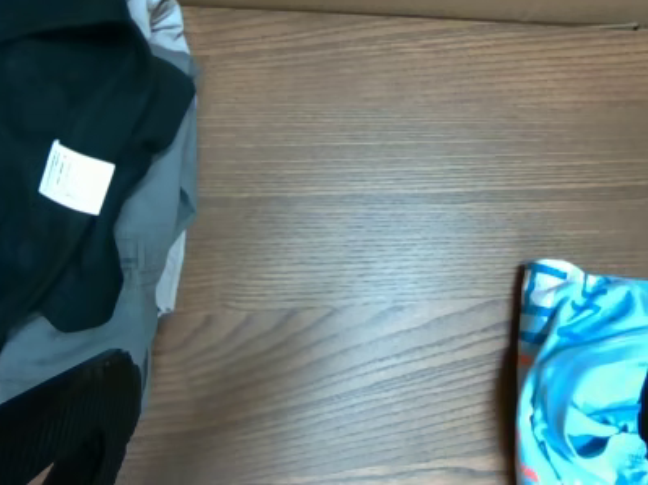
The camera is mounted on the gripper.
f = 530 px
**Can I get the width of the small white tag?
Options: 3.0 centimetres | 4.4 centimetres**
3.0 centimetres

